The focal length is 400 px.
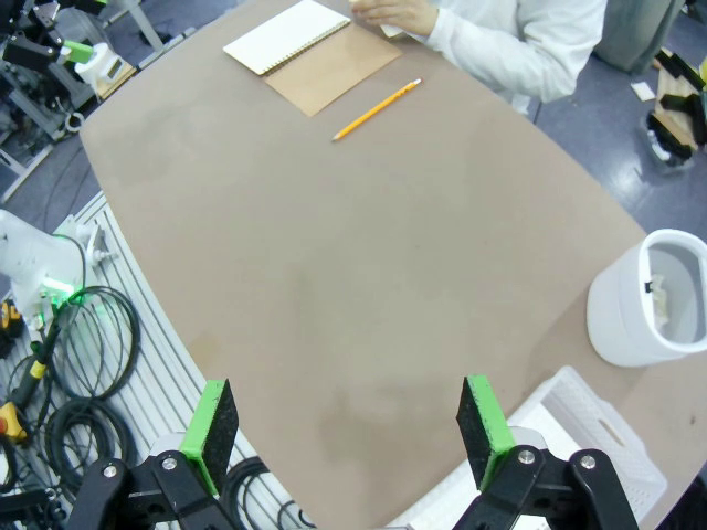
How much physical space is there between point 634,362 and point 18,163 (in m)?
2.842

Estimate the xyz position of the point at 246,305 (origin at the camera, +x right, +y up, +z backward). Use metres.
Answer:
(-0.138, -0.040, -0.507)

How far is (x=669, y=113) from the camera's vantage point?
150.2cm

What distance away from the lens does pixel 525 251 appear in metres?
0.490

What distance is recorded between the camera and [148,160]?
1.983ft

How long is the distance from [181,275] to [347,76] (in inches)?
16.06

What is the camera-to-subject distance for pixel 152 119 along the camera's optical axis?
635mm

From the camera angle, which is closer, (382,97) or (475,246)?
(475,246)

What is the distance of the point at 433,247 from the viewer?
504mm

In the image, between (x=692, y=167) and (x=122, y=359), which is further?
(x=692, y=167)

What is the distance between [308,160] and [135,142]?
0.342 meters

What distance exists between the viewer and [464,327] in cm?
46.9

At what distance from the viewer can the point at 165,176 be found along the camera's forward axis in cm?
58.8

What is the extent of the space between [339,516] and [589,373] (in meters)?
0.352

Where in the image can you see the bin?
(652, 298)

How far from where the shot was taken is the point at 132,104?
660mm

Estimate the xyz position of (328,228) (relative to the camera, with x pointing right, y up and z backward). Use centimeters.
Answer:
(-3.3, 6.1, -52.7)
